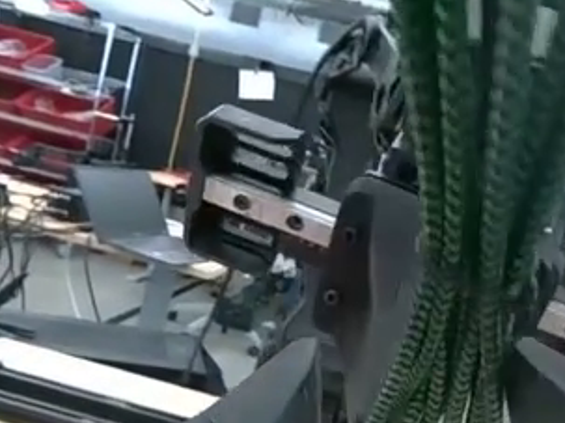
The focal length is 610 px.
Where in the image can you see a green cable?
[480,204]

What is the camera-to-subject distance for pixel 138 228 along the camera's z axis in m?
2.115

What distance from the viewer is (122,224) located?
6.696 ft

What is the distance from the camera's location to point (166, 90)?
15.502 ft

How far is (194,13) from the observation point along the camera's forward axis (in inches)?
191.22

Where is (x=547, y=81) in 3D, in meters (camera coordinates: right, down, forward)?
(0.036, -0.018, 0.080)

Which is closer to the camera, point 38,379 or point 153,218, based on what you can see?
point 38,379

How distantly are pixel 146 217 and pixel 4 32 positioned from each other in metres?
3.384

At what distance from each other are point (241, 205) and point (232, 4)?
4868mm

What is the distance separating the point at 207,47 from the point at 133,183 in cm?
284.0

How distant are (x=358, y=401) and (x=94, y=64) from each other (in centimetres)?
501.7

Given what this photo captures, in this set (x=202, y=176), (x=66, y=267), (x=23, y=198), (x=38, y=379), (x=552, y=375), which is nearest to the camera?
(x=552, y=375)

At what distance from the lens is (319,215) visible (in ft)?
0.695

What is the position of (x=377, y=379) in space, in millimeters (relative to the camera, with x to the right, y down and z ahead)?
(25, 43, 152)

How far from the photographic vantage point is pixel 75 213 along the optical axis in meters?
2.194

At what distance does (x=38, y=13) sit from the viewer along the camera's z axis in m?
4.921

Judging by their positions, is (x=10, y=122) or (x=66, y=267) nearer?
(x=66, y=267)

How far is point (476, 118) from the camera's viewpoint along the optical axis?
8.3 centimetres
